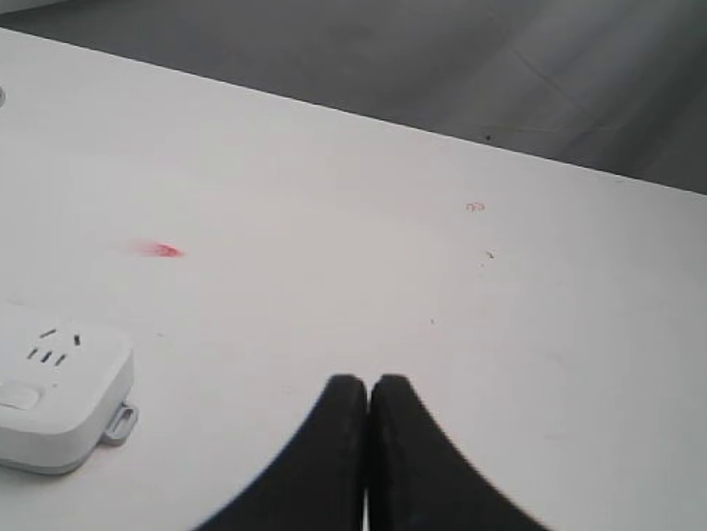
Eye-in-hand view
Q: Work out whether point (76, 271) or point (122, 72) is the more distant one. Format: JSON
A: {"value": "point (122, 72)"}
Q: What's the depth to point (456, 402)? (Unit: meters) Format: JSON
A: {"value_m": 0.376}
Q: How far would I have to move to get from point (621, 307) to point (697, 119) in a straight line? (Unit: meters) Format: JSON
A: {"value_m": 0.546}
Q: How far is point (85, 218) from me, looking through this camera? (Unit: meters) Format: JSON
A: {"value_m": 0.456}
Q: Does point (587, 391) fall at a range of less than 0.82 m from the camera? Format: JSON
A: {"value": true}
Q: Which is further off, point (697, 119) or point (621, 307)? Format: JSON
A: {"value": "point (697, 119)"}
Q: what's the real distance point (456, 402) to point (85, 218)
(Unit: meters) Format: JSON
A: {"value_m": 0.261}
